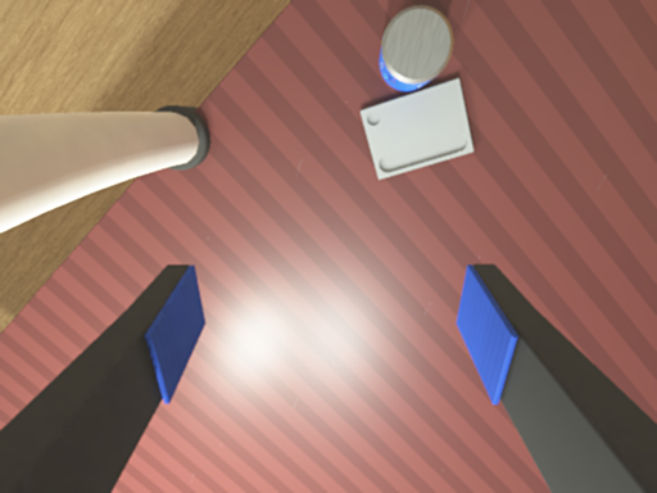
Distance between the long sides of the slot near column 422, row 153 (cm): 2.5 cm
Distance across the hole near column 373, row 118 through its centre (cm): 1.8 cm
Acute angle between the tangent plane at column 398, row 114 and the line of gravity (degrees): 90 deg
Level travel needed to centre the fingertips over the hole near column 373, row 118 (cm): 5.9 cm
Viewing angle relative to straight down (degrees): 19 deg
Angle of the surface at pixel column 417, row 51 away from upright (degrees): 90 deg
